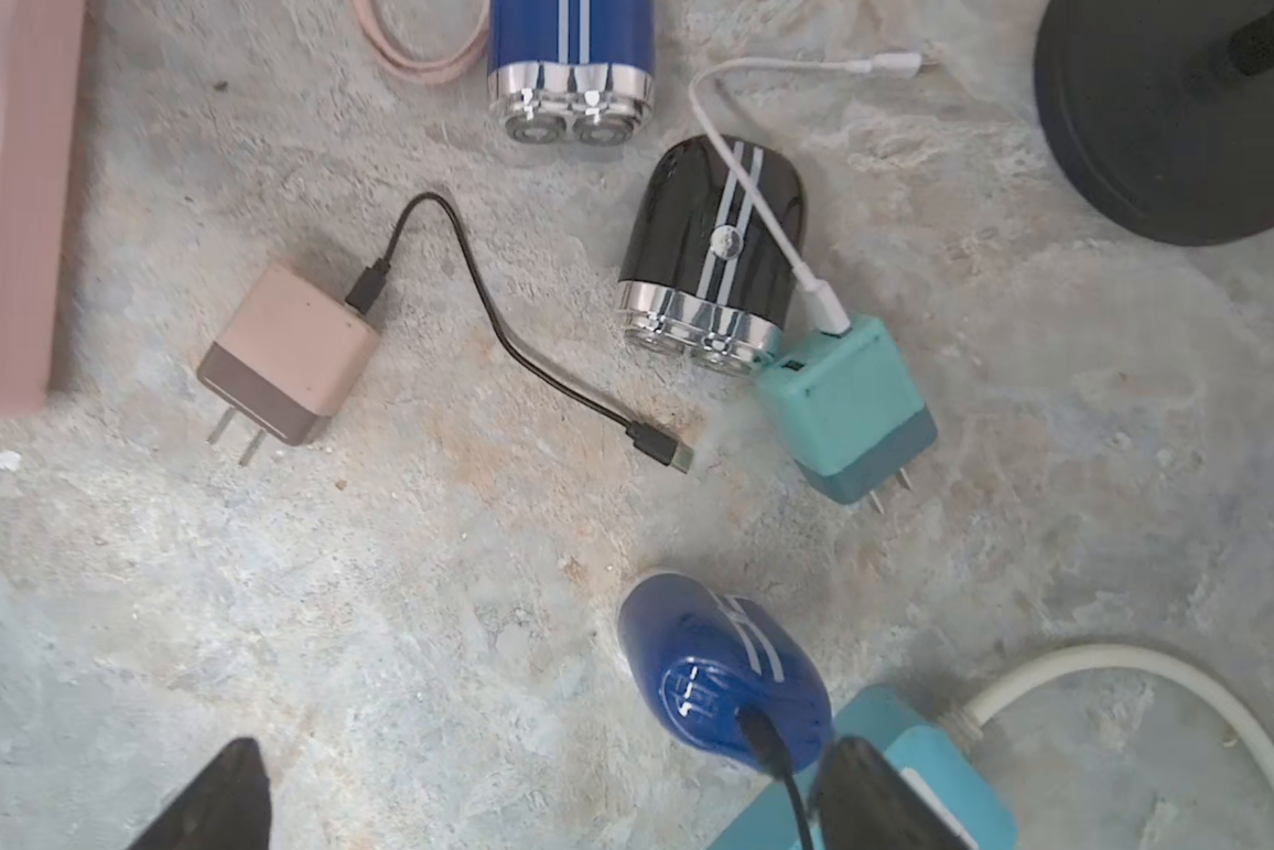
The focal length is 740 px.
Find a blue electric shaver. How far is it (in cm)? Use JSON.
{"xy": [730, 680], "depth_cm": 19.6}
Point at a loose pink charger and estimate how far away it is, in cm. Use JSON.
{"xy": [288, 355], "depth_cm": 24.2}
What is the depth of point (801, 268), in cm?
23.8
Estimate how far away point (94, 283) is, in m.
0.268
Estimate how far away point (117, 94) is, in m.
0.272
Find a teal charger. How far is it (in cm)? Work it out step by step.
Location: (844, 410)
Edge pixels: (783, 444), (909, 374)
Apparent span = √((909 - 783)² + (444 - 374)²) = 144 px
Physical span ≈ 4.5 cm
Distance from the camera = focal length × physical span / apparent span = 740 × 4.5 / 144 = 23.1 cm
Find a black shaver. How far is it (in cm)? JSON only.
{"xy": [714, 239], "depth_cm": 24.0}
